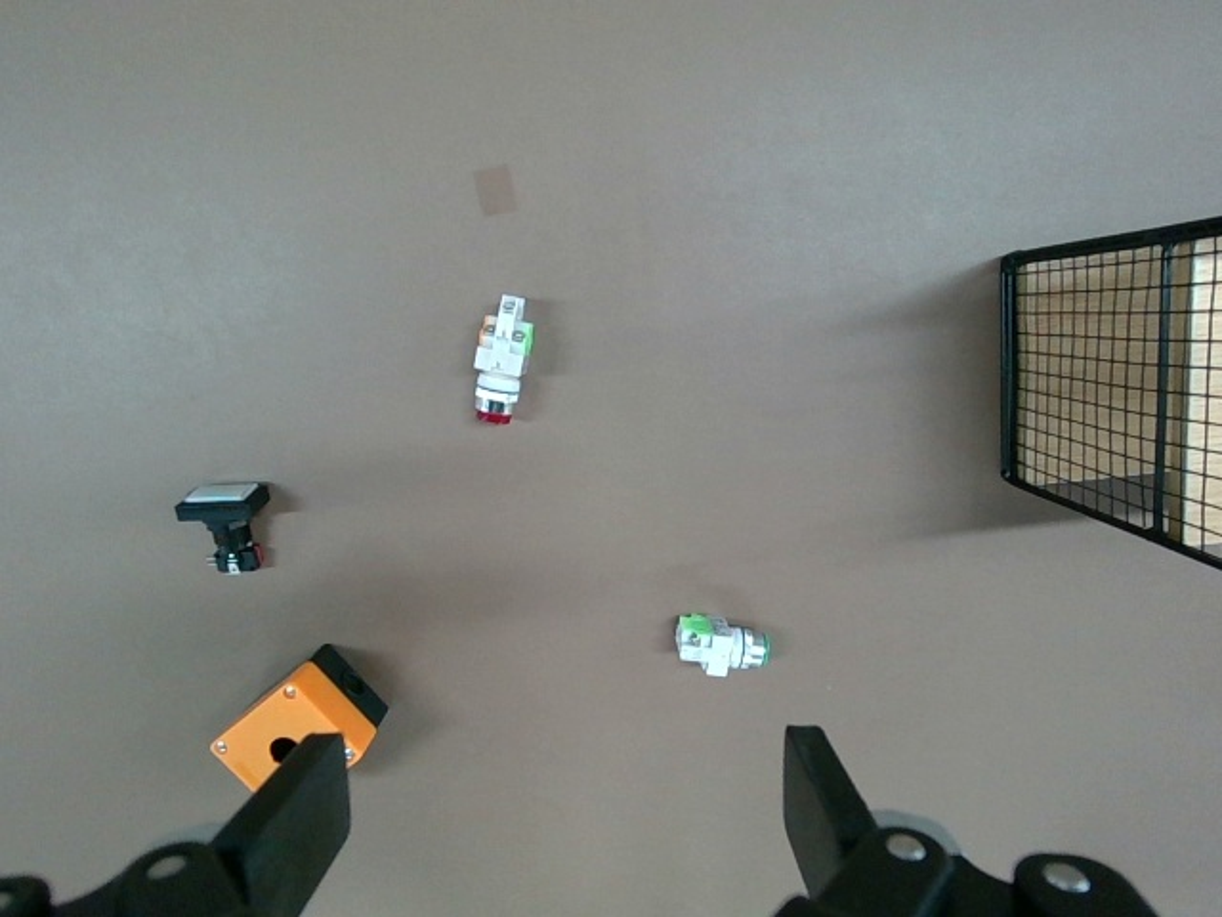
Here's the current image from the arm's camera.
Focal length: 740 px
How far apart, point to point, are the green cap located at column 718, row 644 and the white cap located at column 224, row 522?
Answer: That's roughly 34.8 centimetres.
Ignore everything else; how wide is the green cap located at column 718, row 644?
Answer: It's about 3.7 centimetres across.
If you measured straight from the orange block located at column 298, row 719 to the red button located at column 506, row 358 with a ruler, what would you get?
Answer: I'd say 27.8 centimetres.
